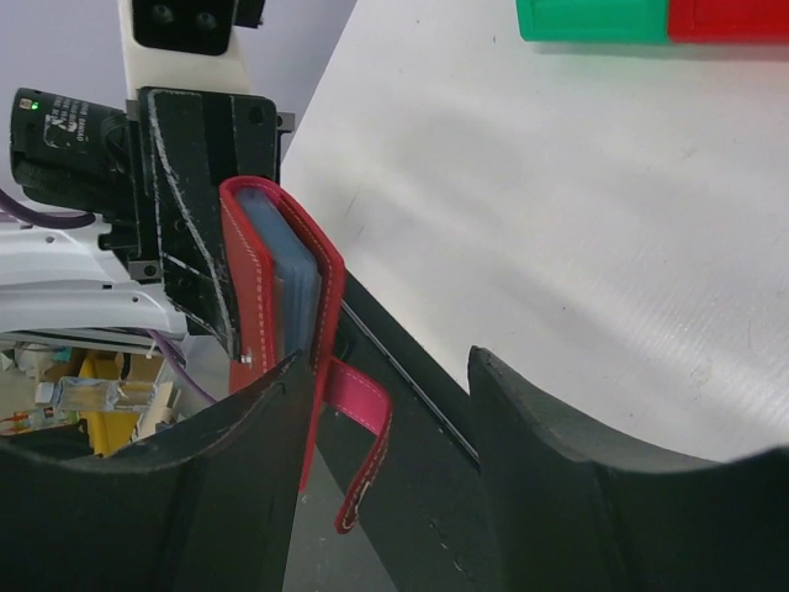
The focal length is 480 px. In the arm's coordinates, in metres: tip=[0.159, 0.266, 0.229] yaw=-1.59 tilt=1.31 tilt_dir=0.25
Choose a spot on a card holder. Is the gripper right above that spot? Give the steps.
Card holder: pixel (343, 387)
Spot straight below the gripper: (641, 401)
Error right in the picture ≈ -0.017 m
Error up in the picture ≈ -0.009 m, after correcting for the viewing angle (in raw pixels, the point is above the landing spot)
Picture right, in the arm's axes = (cos(yaw), sin(yaw)) = (cos(-1.59), sin(-1.59)) = (-0.019, -1.000)
Picture up, in the arm's axes = (-sin(yaw), cos(yaw)) = (1.000, -0.019)
Move = error right · picture right + error up · picture up = -0.017 · (-0.019, -1.000) + (-0.009) · (1.000, -0.019) = (-0.009, 0.017) m
Target = tip + move = (0.159, 0.266) + (-0.009, 0.017) = (0.150, 0.283) m
Length of the move = √((-0.009)² + 0.017²) = 0.019 m
Lined up (within 0.02 m)? 0.019 < 0.02, so yes
